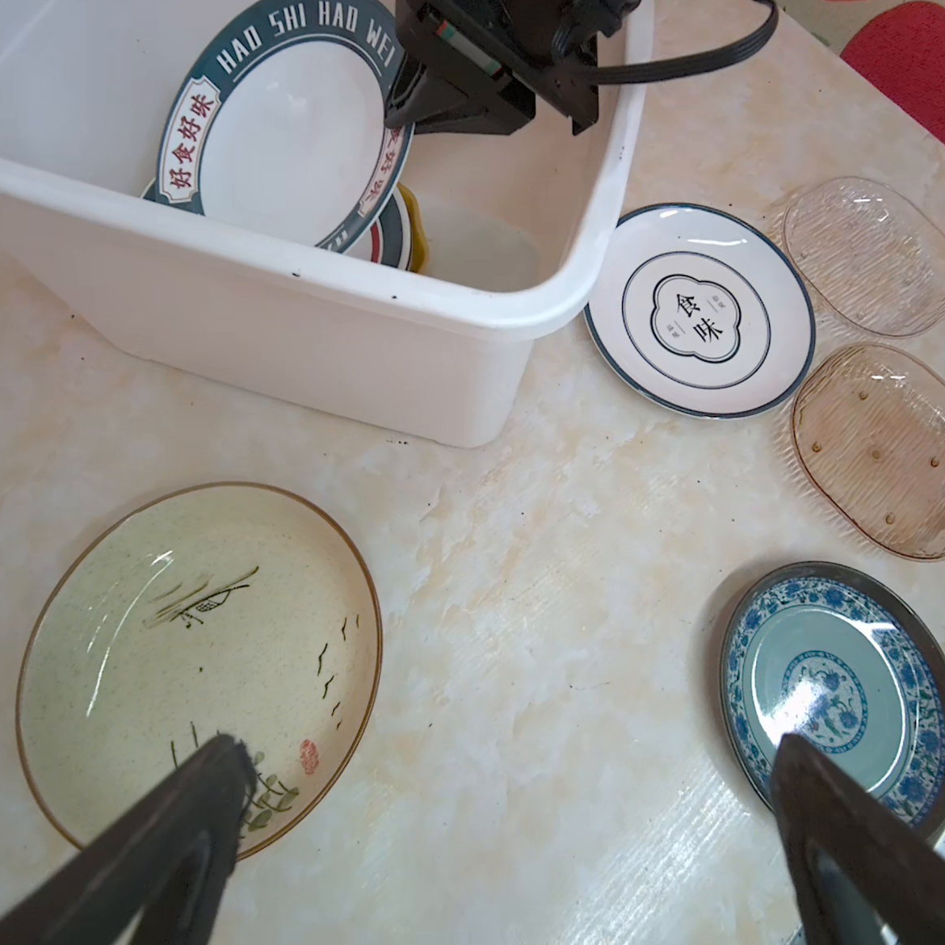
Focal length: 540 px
With columns numbered from the left edge, is the column shift that would bring the lettered plate at (279, 152) to the centre positive or negative?
Answer: positive
Pulling the blue-patterned plate at (834, 670) toward the side edge of the photo it's closest to: right or left?
Answer: right
